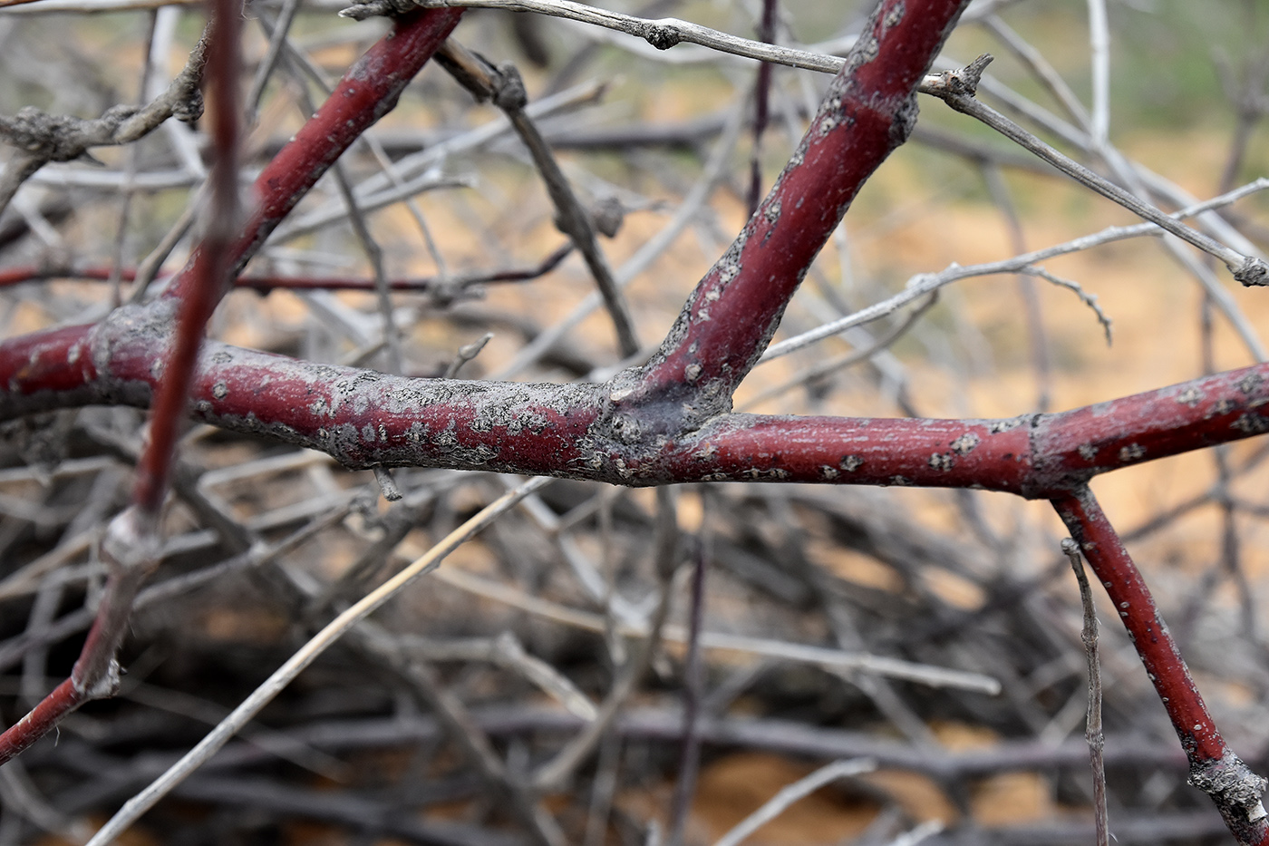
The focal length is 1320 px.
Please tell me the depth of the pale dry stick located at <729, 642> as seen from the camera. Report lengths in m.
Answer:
Somewhere near 0.37 m.
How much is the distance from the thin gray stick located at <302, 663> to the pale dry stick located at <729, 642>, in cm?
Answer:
Close to 16 cm.
